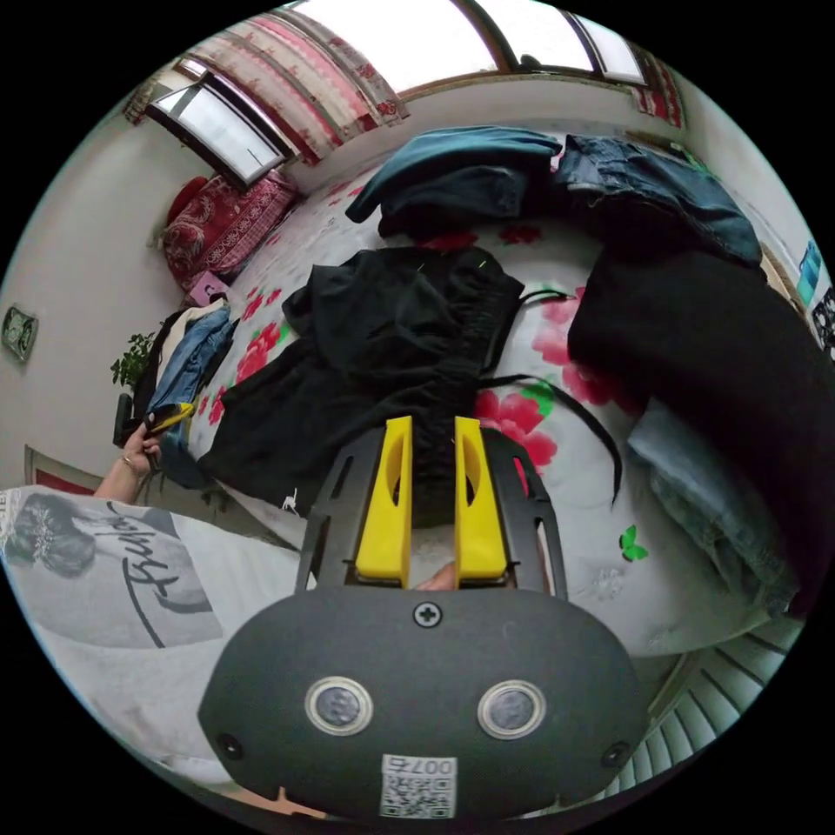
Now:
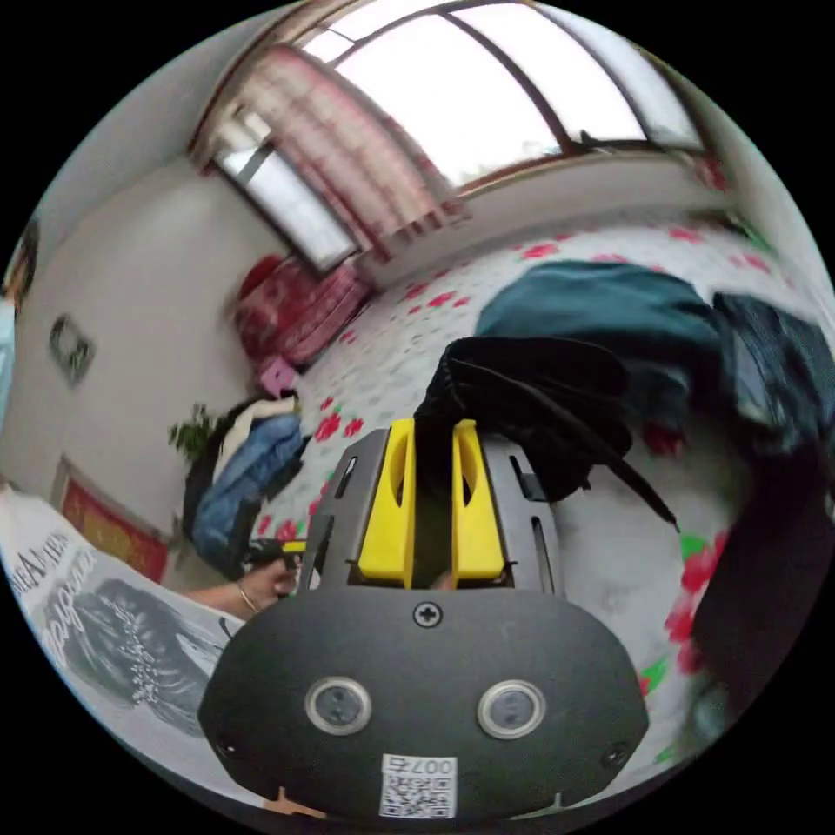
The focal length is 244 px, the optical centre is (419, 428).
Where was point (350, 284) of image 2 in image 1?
[275, 192]
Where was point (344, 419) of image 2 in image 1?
[267, 295]
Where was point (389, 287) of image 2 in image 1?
[315, 190]
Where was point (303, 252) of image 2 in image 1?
[229, 169]
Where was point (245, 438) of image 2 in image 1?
[181, 339]
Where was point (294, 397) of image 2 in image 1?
[223, 298]
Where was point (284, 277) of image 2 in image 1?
[210, 196]
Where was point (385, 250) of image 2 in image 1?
[313, 154]
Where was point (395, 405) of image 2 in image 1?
[309, 268]
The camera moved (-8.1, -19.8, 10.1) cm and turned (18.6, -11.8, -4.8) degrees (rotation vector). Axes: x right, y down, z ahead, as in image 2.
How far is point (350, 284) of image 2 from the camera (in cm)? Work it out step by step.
Match in image 1: (275, 192)
Lens distortion: too large to triangulate
Depth ≈ 147.7 cm
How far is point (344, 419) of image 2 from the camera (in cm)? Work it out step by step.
Match in image 1: (267, 295)
Lens distortion: too large to triangulate
Depth ≈ 72.8 cm
